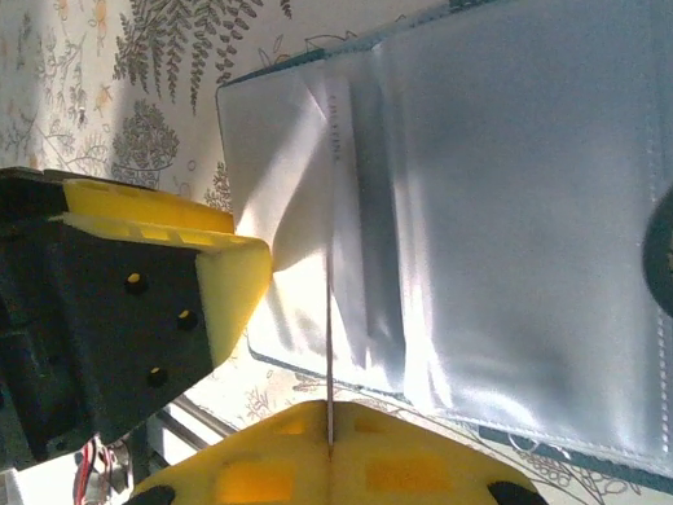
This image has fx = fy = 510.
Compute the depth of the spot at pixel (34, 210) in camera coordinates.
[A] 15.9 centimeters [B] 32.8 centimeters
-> [A]
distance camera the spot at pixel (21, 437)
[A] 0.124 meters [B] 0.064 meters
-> [A]
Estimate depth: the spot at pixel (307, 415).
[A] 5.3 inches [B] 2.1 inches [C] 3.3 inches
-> [C]
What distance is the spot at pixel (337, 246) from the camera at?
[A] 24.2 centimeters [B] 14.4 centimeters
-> [B]
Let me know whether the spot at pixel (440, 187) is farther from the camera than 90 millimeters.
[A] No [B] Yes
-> [B]
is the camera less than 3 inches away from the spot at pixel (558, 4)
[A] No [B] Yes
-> [A]
